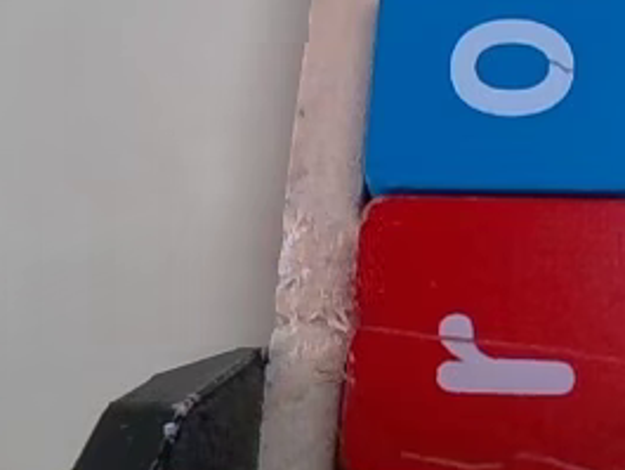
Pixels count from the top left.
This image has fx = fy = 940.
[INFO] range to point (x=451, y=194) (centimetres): 9.9
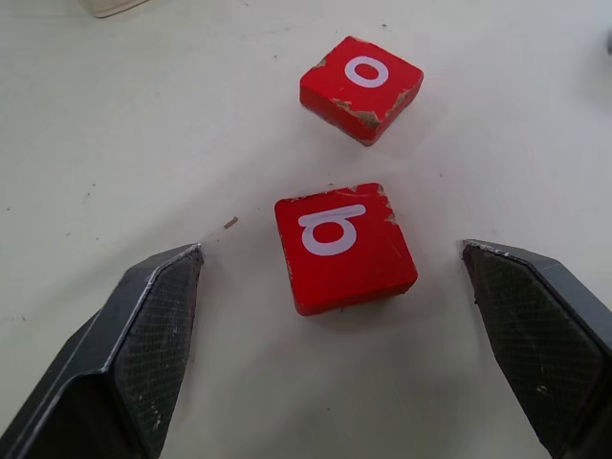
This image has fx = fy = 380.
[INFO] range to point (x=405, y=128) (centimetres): 12.3
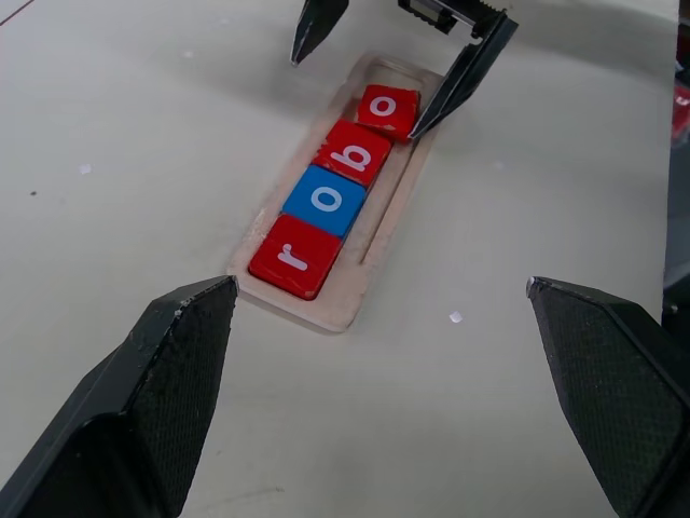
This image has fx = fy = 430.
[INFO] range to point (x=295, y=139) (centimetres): 22.1
